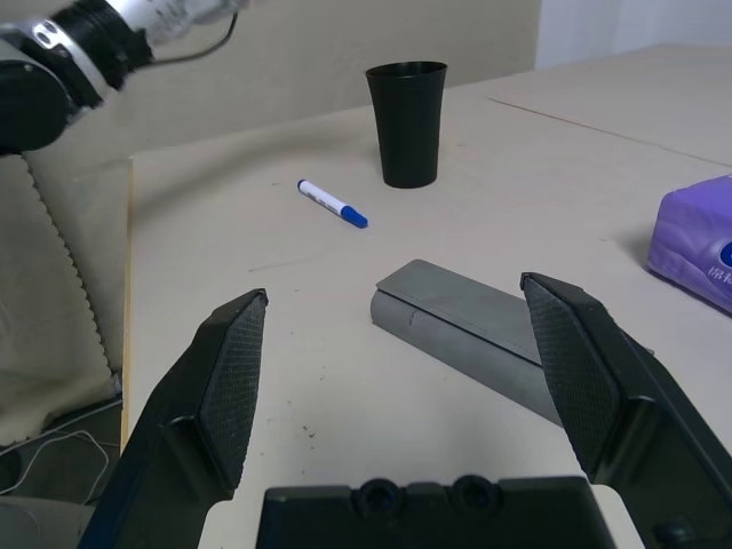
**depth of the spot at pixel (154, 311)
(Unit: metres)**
0.355

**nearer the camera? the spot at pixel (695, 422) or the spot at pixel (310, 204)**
spot at pixel (695, 422)

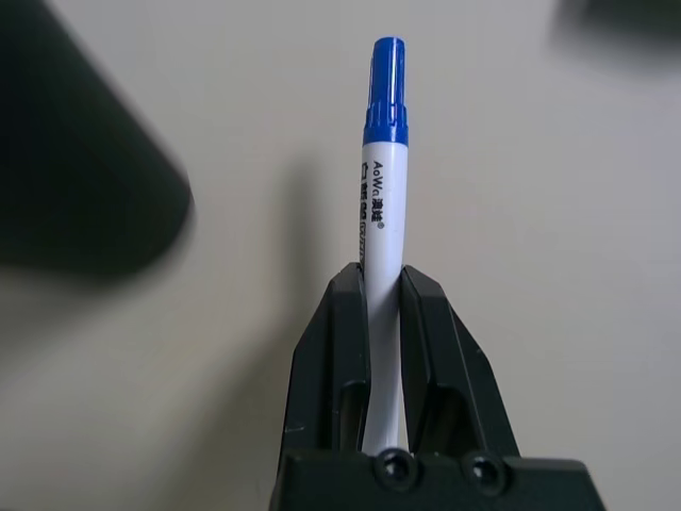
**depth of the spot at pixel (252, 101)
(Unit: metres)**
0.180

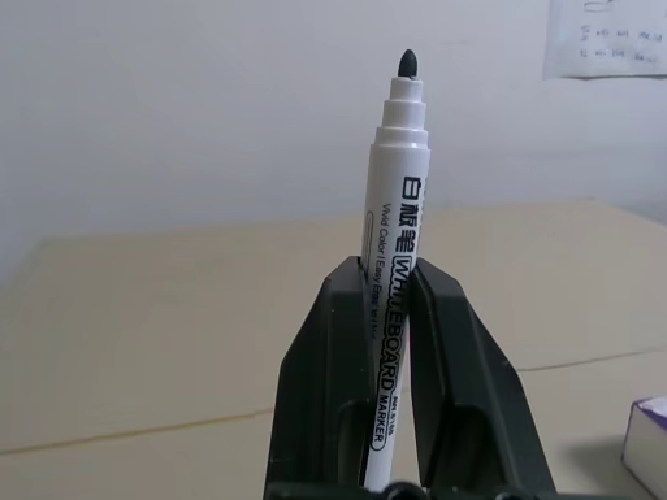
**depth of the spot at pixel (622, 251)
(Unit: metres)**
0.762

